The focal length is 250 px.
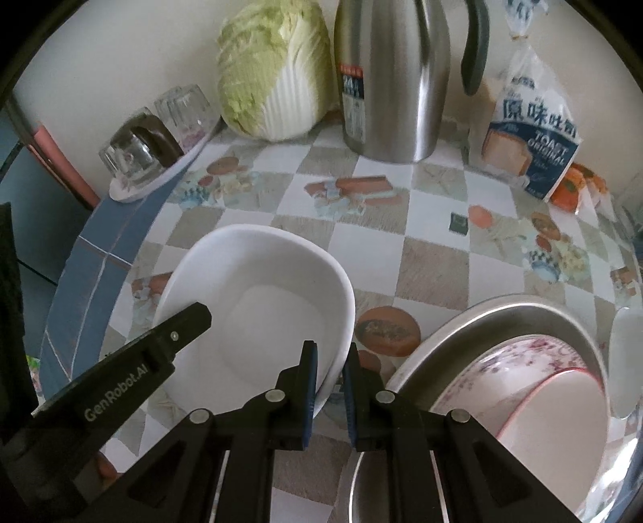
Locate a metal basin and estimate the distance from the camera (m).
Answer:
[502, 314], 0.124 m

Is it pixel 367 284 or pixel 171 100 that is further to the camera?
pixel 171 100

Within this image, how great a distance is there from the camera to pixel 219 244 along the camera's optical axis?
13.8 cm

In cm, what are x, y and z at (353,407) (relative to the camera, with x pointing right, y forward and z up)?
(0.9, 7.6, -4.2)

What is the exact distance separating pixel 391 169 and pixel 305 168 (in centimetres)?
10.2

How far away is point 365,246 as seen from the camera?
221mm

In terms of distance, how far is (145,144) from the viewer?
26.6cm

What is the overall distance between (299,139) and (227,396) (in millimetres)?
320

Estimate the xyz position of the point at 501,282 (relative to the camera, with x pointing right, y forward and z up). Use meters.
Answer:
(0.166, 0.190, 0.001)

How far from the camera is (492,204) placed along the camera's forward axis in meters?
0.224

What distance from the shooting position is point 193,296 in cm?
14.2

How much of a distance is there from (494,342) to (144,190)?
475mm

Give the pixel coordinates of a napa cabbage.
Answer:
(277,68)

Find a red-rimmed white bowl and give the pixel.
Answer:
[563, 427]

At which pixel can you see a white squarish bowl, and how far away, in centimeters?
[257, 298], 17.9 centimeters

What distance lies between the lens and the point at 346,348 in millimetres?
107

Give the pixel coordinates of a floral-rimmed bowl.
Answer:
[535, 354]

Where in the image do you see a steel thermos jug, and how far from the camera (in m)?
[394, 77], 0.169 m

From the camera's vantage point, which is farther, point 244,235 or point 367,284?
point 367,284

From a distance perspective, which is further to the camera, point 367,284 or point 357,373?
point 367,284

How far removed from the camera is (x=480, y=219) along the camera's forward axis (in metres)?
0.218

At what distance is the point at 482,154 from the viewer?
22.3cm

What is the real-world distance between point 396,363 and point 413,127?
0.241m
